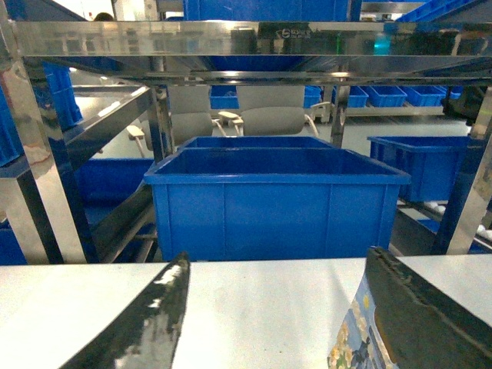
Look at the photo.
From where the picture was taken, the flowered bag at pixel x=355, y=338 is about 11.7 in away.
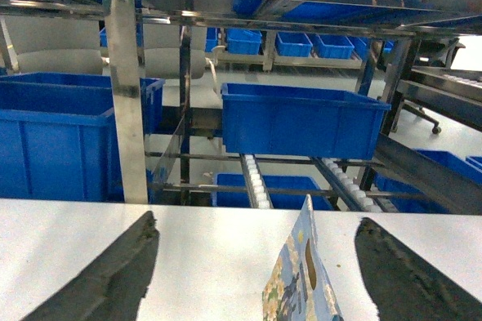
From where the picture was taken, the flowered bag at pixel x=302, y=292 is about 11.0 in away.
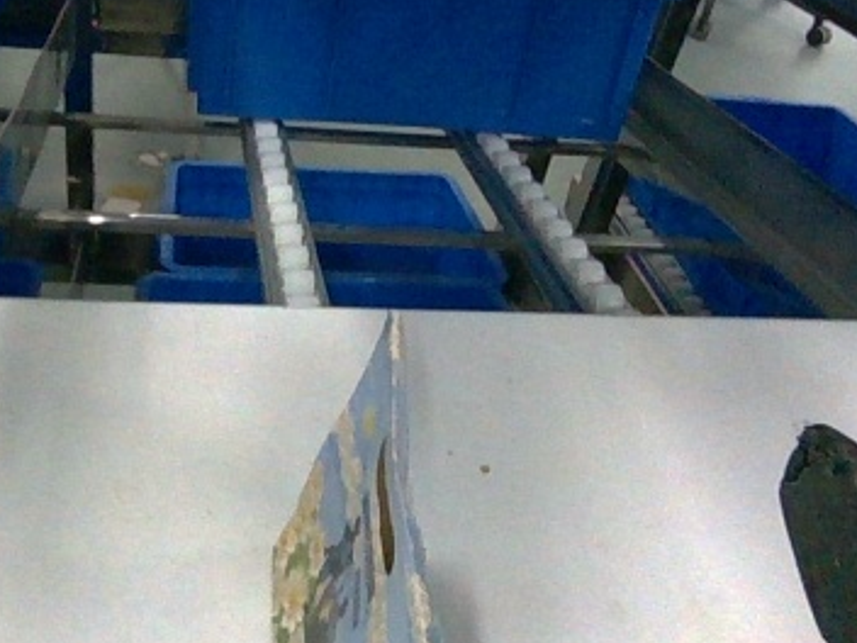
From where the picture was taken, the flower gift bag at pixel x=344, y=610 is about 12.9 in away.
